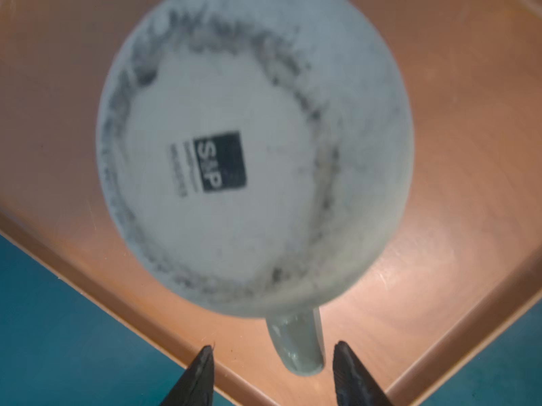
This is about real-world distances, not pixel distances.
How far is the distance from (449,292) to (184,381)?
0.470 ft

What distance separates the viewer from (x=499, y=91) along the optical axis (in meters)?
0.111

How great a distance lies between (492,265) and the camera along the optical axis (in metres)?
0.121

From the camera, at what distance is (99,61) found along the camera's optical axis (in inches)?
5.73

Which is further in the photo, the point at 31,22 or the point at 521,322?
the point at 31,22

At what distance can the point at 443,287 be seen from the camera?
127mm

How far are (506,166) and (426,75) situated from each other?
2.26 inches

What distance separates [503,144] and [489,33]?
0.153ft

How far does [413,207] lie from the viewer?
124 mm

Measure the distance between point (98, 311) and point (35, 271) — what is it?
63 mm

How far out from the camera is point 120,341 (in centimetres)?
18.1

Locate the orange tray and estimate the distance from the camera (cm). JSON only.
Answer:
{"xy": [479, 140], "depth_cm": 11.5}

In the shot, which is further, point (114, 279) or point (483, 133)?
point (114, 279)

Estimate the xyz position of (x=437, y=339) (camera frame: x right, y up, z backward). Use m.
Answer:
(0.102, -0.078, -0.132)

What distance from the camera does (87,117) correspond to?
0.501ft

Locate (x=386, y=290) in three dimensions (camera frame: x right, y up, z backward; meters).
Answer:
(0.070, -0.050, -0.133)

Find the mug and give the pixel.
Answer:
(254, 158)

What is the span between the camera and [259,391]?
161mm
